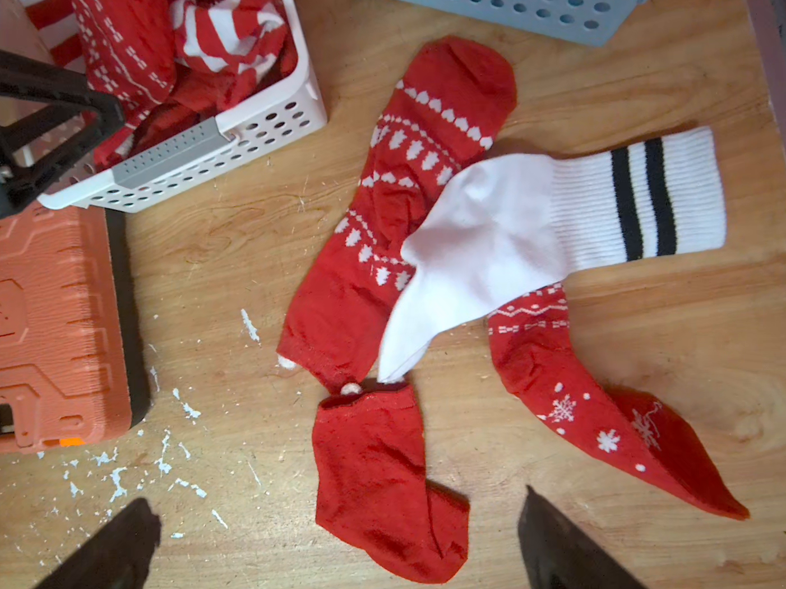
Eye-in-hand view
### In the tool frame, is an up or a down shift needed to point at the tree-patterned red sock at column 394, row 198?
The gripper should go up.

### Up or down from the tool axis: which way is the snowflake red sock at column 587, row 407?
Move the gripper down.

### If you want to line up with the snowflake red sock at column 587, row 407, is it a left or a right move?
Right for the snowflake red sock at column 587, row 407.

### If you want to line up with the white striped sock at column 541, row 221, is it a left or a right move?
Right for the white striped sock at column 541, row 221.

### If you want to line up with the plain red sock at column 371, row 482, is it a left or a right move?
Right for the plain red sock at column 371, row 482.

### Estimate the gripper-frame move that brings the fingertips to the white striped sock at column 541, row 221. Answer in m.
Shift 0.132m to the right, 0.022m up and 0.182m forward.

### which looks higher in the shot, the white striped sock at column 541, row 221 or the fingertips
In the shot, the white striped sock at column 541, row 221 appears higher than the fingertips.

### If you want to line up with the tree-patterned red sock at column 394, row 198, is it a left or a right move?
Right for the tree-patterned red sock at column 394, row 198.

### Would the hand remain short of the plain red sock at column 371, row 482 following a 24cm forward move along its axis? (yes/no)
No.

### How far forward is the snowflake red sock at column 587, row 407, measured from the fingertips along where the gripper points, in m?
The snowflake red sock at column 587, row 407 is 0.106m ahead.

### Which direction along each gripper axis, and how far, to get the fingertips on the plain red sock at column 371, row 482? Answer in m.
The TCP reaches the plain red sock at column 371, row 482 after a tool-frame translation of 0.023m to the right, 0.151m down and 0.135m forward.

